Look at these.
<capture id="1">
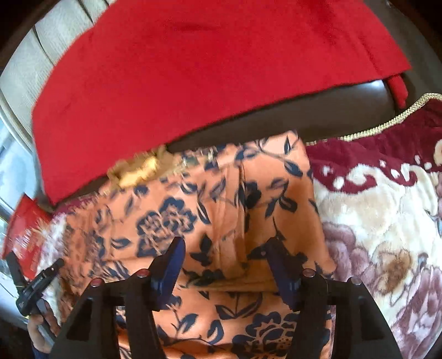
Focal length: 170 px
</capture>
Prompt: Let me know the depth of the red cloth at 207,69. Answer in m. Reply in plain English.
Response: The red cloth at 207,69 sits about 0.199 metres away.

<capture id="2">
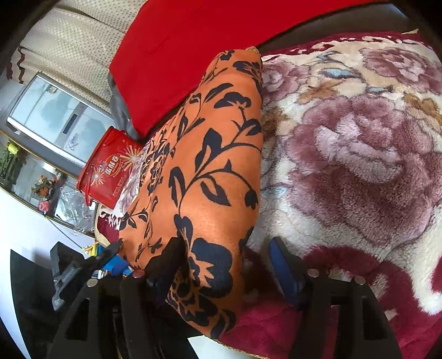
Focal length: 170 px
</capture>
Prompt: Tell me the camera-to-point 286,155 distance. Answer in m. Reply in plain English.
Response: It's roughly 0.145 metres from the lens.

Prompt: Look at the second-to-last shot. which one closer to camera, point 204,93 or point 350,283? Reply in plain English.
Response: Point 350,283 is closest.

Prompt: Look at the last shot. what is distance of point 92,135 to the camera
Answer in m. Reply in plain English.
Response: That's 1.018 metres.

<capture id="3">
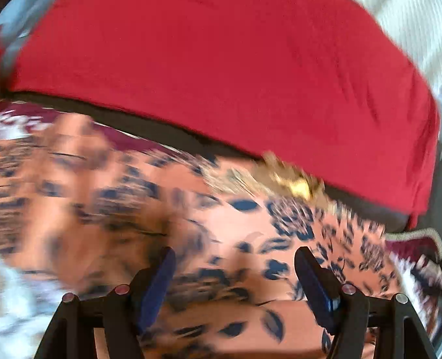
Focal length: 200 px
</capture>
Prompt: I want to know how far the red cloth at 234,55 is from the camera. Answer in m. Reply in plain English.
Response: Around 0.311 metres.

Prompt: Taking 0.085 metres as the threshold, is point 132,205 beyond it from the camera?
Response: Yes.

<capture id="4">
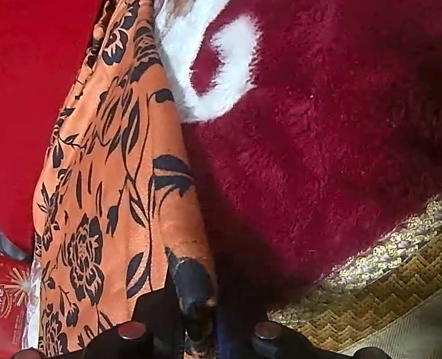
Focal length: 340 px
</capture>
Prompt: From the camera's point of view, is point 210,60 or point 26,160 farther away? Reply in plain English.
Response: Point 26,160 is the farther one.

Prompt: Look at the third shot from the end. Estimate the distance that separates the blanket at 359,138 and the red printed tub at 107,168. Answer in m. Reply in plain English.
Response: Straight line: 0.766 metres.

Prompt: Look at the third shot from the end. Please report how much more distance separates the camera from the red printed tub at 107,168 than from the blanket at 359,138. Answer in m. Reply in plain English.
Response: The red printed tub at 107,168 is 0.490 metres farther back.

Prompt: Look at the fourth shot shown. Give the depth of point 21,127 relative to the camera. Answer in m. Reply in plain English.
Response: The camera is 0.721 metres from point 21,127.

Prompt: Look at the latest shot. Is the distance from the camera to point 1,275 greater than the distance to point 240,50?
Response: Yes.

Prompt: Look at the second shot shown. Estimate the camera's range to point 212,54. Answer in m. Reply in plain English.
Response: About 0.389 metres.

